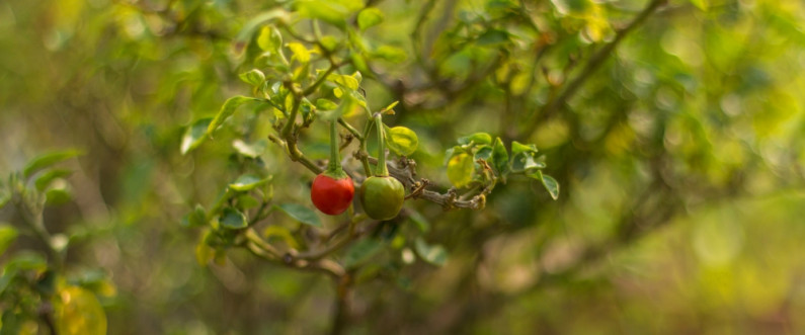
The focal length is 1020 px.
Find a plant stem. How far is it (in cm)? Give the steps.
Position in the image: (381, 148)
Opposite edges: (379, 113), (383, 176)
Size in pixels = √((383 − 379)² + (176 − 113)²) = 63 px
Physical size ≈ 2.0 cm
Depth = focal length × physical size ÷ size in pixels = 1020 × 2.0 ÷ 63 = 32.4 cm
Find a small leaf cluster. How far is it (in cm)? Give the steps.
Position in the image: (494, 163)
Opposite edges: (445, 157), (555, 179)
Size in pixels = √((555 − 445)² + (179 − 157)²) = 112 px
Physical size ≈ 3.8 cm
Depth = focal length × physical size ÷ size in pixels = 1020 × 3.8 ÷ 112 = 34.6 cm
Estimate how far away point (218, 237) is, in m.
0.37
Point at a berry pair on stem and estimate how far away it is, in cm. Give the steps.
Position in the image: (370, 192)
Opposite edges: (316, 176), (404, 193)
Size in pixels = √((404 − 316)² + (193 − 176)²) = 90 px
Physical size ≈ 2.8 cm
Depth = focal length × physical size ÷ size in pixels = 1020 × 2.8 ÷ 90 = 31.7 cm
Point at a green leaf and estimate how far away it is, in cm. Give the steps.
Position in the image: (49, 161)
Opposite edges: (22, 171), (77, 150)
Size in pixels = √((77 − 22)² + (171 − 150)²) = 59 px
Physical size ≈ 2.3 cm
Depth = focal length × physical size ÷ size in pixels = 1020 × 2.3 ÷ 59 = 39.8 cm
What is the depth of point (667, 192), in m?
0.53
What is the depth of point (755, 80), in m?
0.52
